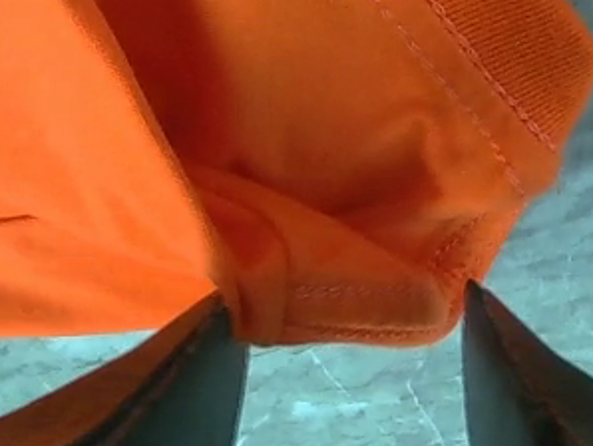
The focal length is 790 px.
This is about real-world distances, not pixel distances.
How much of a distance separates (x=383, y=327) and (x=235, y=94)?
0.174 ft

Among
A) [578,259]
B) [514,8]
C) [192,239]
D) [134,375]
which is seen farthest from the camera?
[578,259]

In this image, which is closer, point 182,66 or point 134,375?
point 134,375

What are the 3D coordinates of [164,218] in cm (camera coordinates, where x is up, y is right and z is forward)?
(0.1, -2.4, 14.9)

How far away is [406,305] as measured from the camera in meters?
0.152

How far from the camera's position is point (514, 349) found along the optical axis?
0.105 metres

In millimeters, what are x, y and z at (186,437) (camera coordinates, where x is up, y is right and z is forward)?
(-28, -14, 106)

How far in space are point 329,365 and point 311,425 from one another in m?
0.033

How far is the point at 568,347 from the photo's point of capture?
19.8cm

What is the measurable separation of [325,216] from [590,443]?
8.6 cm

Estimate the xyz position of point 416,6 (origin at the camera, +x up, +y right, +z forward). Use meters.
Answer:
(0.035, 0.020, 0.126)

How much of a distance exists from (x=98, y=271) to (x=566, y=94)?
0.347ft

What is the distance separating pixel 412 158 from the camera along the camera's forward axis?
145 millimetres

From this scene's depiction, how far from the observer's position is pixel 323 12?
0.129m

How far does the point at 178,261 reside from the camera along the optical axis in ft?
0.525

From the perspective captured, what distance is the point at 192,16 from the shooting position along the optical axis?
0.434 ft

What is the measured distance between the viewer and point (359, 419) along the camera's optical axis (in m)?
0.234

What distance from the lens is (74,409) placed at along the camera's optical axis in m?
0.091

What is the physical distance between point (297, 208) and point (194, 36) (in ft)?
0.123

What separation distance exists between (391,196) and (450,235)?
0.58 inches

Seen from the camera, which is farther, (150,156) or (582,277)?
(582,277)

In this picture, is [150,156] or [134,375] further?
[150,156]

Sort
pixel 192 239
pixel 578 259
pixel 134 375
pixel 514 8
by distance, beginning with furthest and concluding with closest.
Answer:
pixel 578 259 → pixel 192 239 → pixel 514 8 → pixel 134 375
